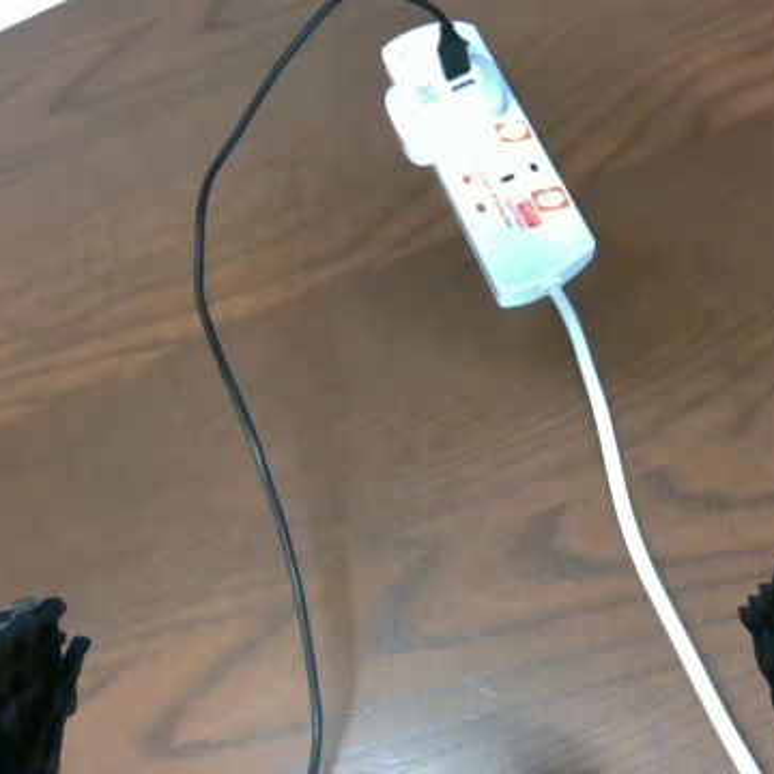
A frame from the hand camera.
[request] From where this photo was taken, how far away is the white adapter near (463, 127)?
Options: 62.2 cm | 41.2 cm
[reply] 41.2 cm
[request] Which way, up or down in the wrist camera picture, should the jaws move so they point straight at the white adapter near (463, 127)?
Options: up | down
[reply] up
[request] Tell me if the white adapter near (463, 127) is further right than the fingers.
Options: Yes | No
[reply] Yes
